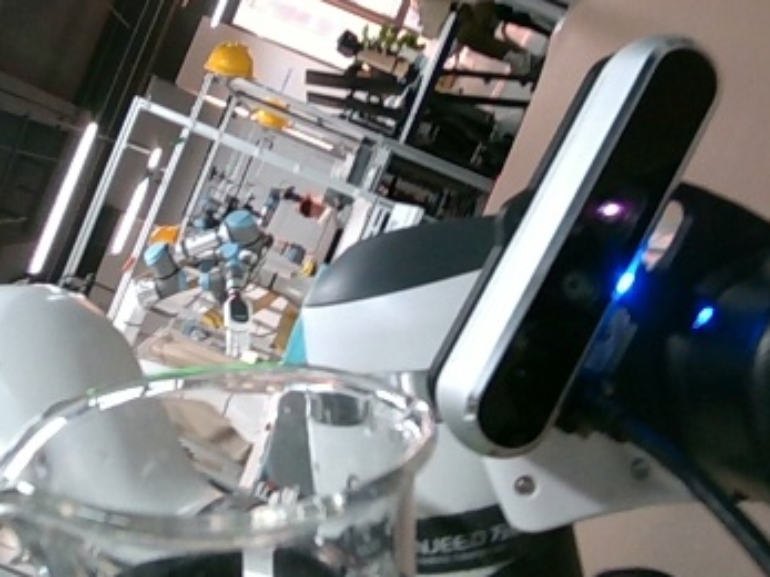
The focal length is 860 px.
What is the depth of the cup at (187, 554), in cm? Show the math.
Real size ≈ 4.6 cm
Endpoints: (29, 554), (413, 554)
Apparent size = 413 − 29 = 384 px
Depth = focal length × real size ÷ apparent size = 860 × 4.6 ÷ 384 = 10.3 cm
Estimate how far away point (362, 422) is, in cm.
12.6
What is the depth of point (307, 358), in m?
0.25
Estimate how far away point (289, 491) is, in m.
0.13
